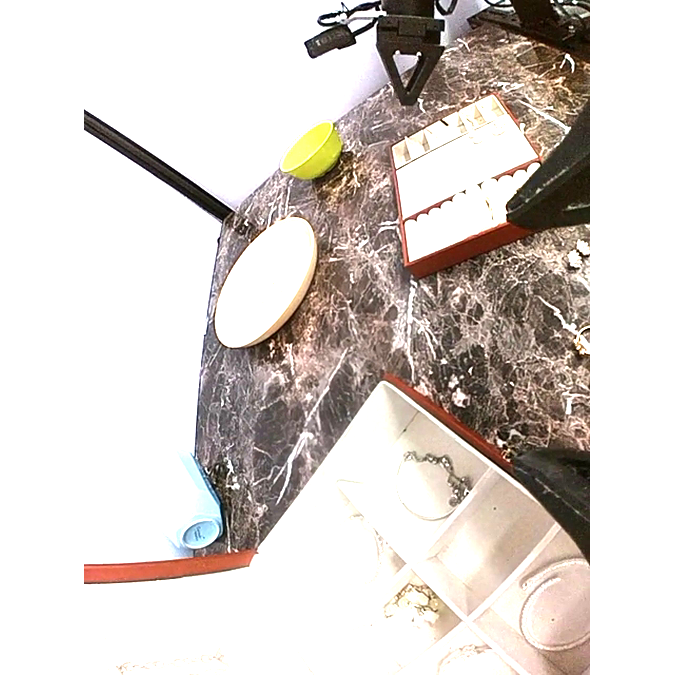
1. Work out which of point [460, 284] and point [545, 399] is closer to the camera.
Point [545, 399]
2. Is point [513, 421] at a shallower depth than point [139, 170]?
Yep
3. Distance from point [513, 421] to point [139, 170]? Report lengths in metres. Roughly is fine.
0.85 m
